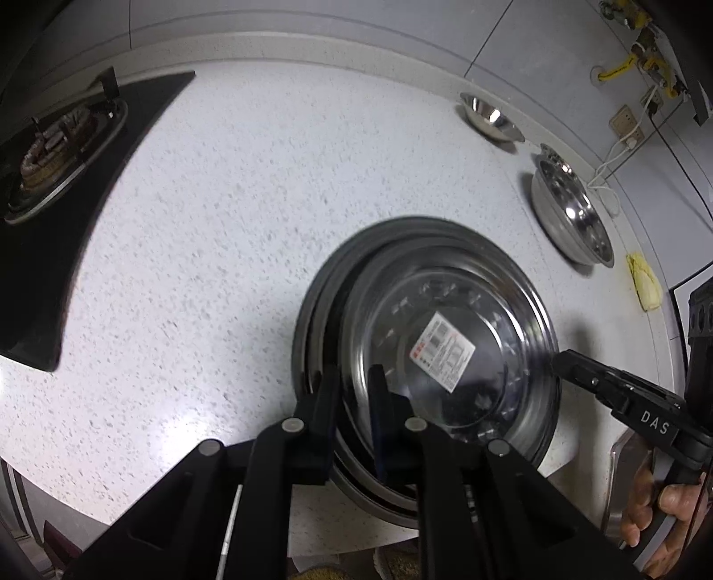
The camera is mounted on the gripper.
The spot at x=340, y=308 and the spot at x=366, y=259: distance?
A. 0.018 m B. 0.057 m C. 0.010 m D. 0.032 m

D.

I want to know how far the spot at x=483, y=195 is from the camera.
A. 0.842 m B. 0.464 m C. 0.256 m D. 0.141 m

C.

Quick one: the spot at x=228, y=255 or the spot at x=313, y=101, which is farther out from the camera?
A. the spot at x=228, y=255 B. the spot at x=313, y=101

B.

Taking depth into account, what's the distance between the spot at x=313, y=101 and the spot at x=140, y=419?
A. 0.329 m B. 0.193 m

A.

